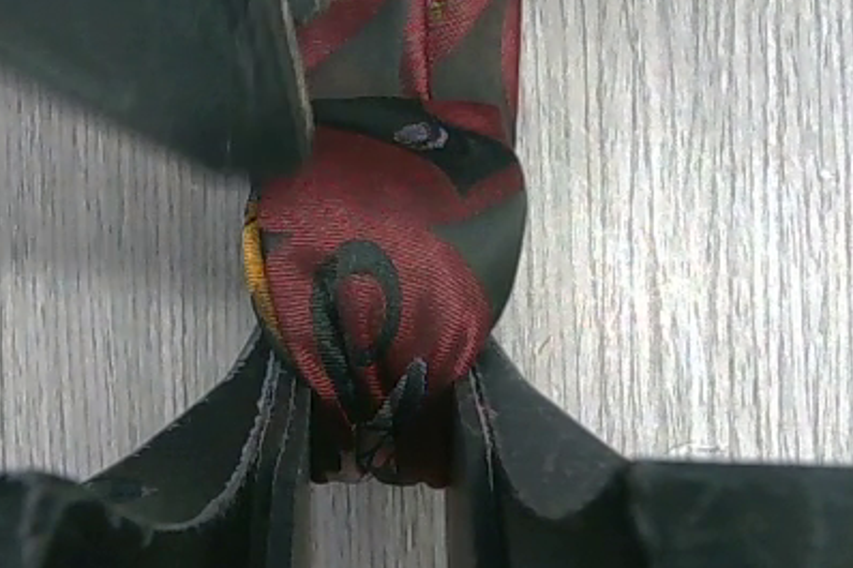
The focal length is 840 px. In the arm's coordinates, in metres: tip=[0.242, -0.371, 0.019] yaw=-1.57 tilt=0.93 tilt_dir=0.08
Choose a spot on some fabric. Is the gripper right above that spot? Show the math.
Fabric: pixel (382, 251)
Spot straight below the gripper: (381, 332)
Offset right in the picture ≈ 0.005 m
Offset up in the picture ≈ 0.013 m
Picture right, in the arm's axes = (cos(yaw), sin(yaw)) = (cos(-1.57), sin(-1.57)) = (0.001, -1.000)
Picture up, in the arm's axes = (-sin(yaw), cos(yaw)) = (1.000, 0.001)
Move = offset right × picture right + offset up × picture up = 0.005 × (0.001, -1.000) + 0.013 × (1.000, 0.001) = (0.013, -0.005) m
Target = tip + move = (0.242, -0.371) + (0.013, -0.005) = (0.255, -0.376) m
Length of the move = √(0.013² + (-0.005)²) = 0.014 m
Lined up (within 0.02 m)? 0.014 < 0.02, so yes
